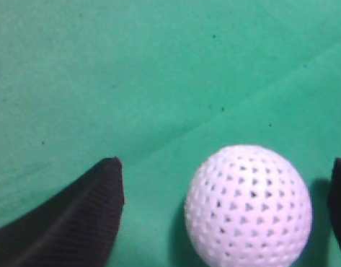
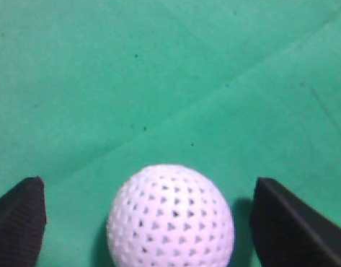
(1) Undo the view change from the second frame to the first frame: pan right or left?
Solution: right
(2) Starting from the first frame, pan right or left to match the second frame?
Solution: right
